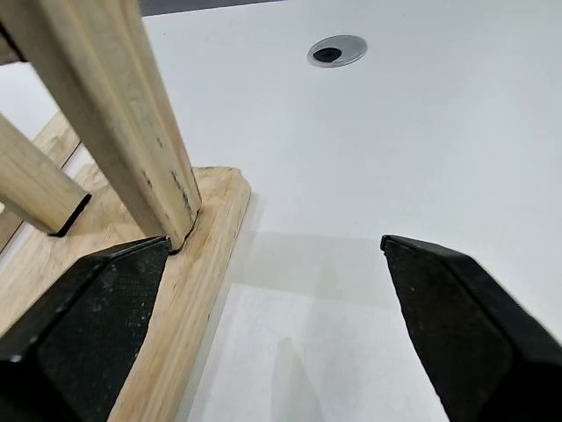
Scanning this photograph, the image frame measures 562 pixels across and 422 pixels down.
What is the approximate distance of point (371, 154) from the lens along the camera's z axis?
0.642 ft

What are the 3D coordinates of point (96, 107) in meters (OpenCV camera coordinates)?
(-0.060, -0.039, 0.087)

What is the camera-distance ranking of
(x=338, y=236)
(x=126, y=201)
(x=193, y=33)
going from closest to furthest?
(x=126, y=201), (x=338, y=236), (x=193, y=33)

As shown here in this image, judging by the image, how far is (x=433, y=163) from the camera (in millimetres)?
181

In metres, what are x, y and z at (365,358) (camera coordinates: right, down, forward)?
(0.042, 0.064, 0.130)

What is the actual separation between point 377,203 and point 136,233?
0.508ft

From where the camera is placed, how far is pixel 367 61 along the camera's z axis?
0.829ft

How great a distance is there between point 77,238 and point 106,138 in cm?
11.2

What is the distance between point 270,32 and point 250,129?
0.172 meters

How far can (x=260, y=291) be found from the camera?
159 millimetres

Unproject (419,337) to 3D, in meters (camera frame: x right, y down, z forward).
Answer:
(0.040, 0.031, 0.076)

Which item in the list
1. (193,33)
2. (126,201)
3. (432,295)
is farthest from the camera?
(193,33)

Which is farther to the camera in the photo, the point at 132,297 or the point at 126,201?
the point at 126,201

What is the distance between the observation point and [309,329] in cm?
14.3

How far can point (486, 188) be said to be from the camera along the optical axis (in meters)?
0.163

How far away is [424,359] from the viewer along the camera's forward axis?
73 mm

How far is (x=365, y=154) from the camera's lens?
197mm

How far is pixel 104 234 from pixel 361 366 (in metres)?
0.170

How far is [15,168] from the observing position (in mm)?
150

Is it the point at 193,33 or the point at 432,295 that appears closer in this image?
the point at 432,295

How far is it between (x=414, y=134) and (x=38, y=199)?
0.254 m

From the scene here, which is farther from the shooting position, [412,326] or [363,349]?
[363,349]

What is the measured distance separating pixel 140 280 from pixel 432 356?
84 mm
